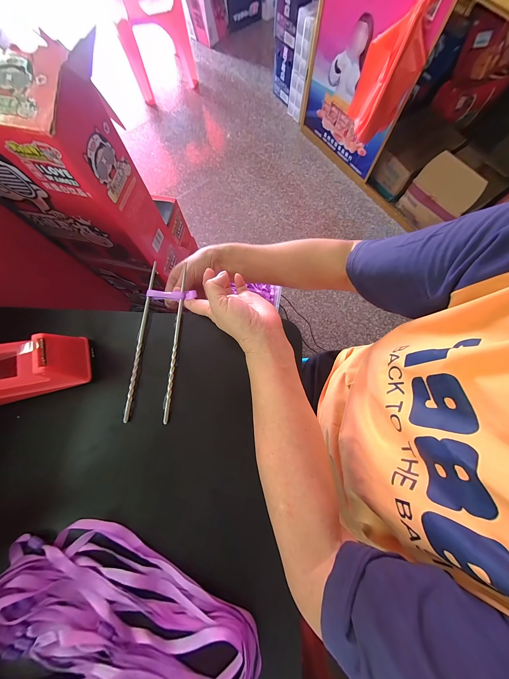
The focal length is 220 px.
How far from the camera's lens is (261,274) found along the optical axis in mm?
378

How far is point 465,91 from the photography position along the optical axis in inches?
49.47

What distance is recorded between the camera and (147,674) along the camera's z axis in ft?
0.73

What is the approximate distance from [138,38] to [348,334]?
215.6 cm

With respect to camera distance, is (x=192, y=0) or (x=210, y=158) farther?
(x=192, y=0)

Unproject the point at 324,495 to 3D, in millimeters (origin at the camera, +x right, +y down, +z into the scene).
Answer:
(65, 147, 211)

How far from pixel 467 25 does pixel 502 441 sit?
2198mm

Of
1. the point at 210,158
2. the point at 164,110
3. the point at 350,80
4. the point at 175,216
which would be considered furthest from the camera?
the point at 164,110

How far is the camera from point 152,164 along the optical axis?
1420 millimetres

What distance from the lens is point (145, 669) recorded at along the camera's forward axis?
0.22 meters

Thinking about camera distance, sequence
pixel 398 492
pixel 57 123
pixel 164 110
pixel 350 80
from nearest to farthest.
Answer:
pixel 398 492 < pixel 57 123 < pixel 350 80 < pixel 164 110

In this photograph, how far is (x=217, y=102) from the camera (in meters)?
1.61

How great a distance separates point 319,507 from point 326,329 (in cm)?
98.7

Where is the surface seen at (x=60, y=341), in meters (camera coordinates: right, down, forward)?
(-0.220, 0.002, 0.254)

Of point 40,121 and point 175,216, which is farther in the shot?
point 175,216

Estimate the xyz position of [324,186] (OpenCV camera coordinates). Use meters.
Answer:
(0.420, -0.918, 1.344)

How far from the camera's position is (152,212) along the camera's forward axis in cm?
45.4

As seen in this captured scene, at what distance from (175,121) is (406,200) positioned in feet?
5.28

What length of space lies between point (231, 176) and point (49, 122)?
1363 mm

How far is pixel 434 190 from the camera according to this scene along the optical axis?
1.13m

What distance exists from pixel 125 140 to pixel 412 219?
1823 millimetres

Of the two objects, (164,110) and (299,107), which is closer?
(299,107)

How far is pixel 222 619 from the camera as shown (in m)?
0.23
